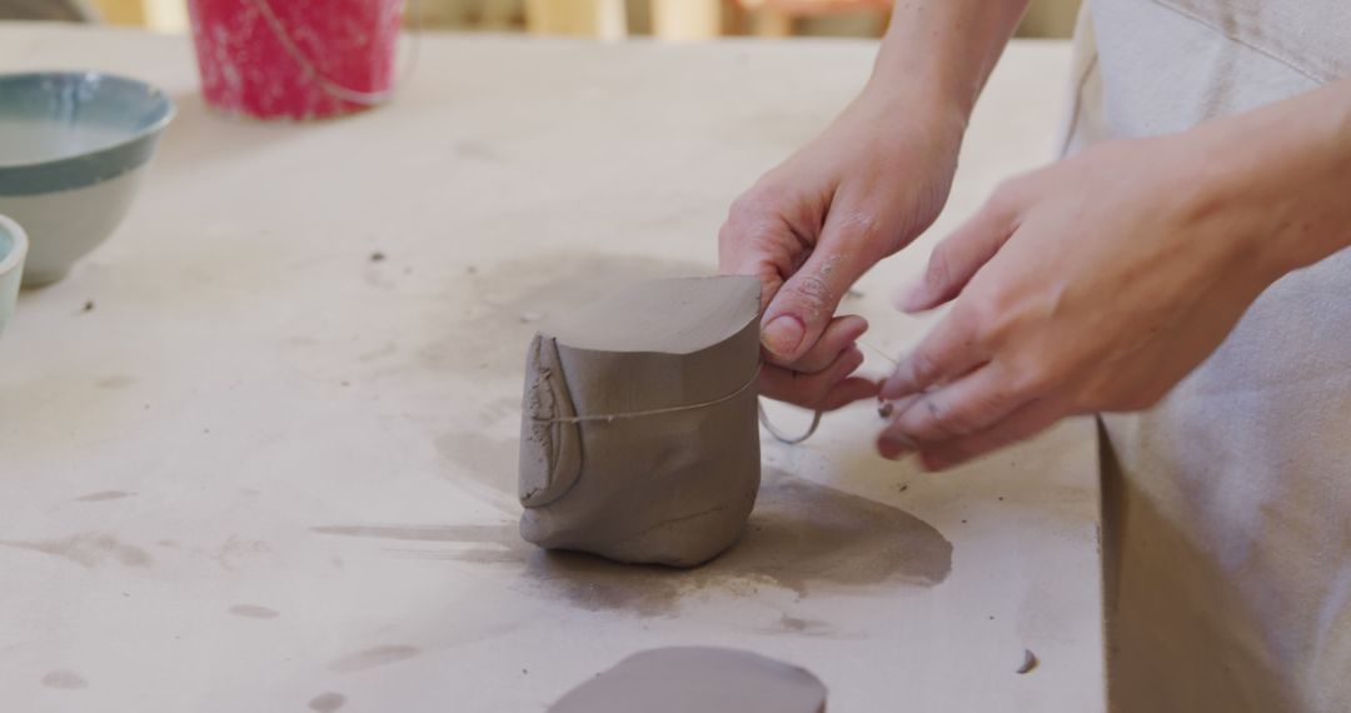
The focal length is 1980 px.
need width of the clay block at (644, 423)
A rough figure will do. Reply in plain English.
The width of the clay block at (644, 423) is 9 cm.

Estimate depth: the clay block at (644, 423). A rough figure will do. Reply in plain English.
Along the camera's viewing axis, the clay block at (644, 423) is 72 cm out.

